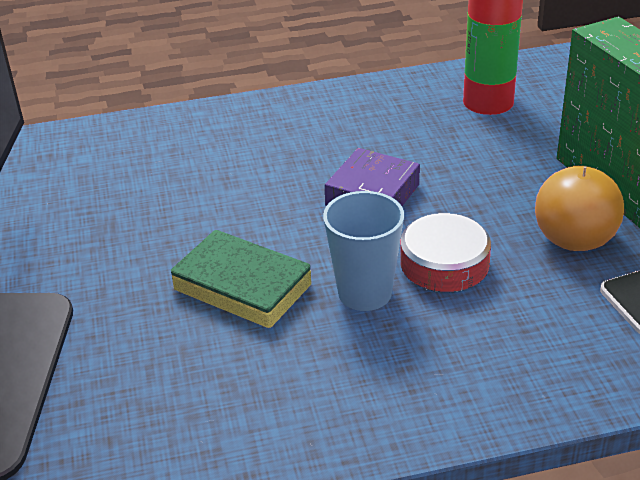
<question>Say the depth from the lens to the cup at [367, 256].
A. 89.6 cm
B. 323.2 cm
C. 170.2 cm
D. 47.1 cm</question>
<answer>A</answer>
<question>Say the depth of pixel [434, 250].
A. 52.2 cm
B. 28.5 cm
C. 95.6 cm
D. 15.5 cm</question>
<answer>C</answer>
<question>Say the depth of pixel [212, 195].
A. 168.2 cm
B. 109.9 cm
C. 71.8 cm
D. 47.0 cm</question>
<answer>B</answer>
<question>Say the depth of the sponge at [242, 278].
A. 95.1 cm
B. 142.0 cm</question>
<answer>A</answer>
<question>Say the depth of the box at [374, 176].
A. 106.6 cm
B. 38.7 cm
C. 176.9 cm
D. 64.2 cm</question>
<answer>A</answer>
